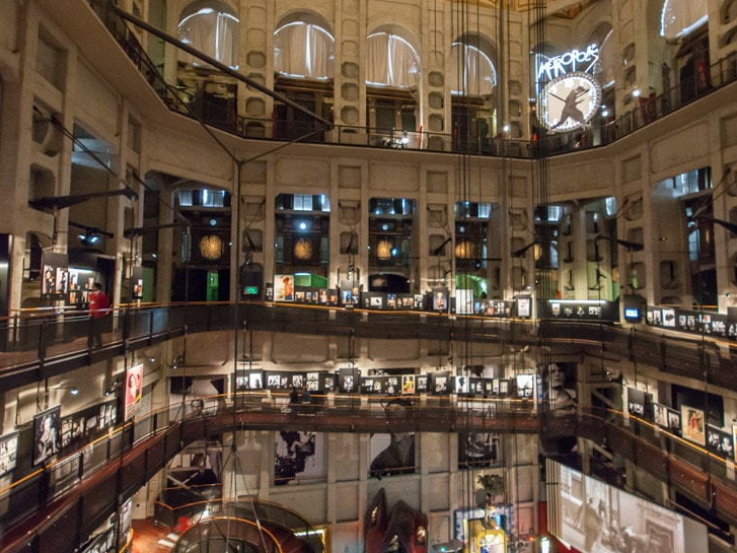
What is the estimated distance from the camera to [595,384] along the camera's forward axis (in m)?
17.1

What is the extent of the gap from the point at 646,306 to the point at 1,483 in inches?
640

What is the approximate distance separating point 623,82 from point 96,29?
16.4 meters

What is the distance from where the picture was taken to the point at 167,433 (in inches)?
434

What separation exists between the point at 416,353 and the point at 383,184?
6723 millimetres

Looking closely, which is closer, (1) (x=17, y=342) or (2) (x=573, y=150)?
(1) (x=17, y=342)

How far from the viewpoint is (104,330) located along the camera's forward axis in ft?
28.4

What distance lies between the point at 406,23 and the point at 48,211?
50.1ft

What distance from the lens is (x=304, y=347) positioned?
54.5 feet

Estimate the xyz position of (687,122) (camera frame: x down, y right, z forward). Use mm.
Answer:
(-4660, 9663, 13213)

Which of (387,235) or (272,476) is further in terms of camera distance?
(387,235)

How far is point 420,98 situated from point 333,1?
506 cm

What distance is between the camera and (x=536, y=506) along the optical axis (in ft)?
54.2

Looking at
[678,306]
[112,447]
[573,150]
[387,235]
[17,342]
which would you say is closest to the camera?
[17,342]

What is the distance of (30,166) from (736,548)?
17931 millimetres

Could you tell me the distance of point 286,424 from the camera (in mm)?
13961

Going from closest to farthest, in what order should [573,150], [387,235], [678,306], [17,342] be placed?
1. [17,342]
2. [678,306]
3. [573,150]
4. [387,235]

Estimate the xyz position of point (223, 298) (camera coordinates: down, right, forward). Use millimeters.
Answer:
(918, -5992, 19195)

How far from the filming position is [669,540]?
8883 mm

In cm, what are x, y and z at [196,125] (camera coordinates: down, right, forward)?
(-480, -544, 1460)

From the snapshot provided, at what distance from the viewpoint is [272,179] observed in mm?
16967

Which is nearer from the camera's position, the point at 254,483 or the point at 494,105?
the point at 254,483

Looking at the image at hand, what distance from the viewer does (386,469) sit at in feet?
55.5
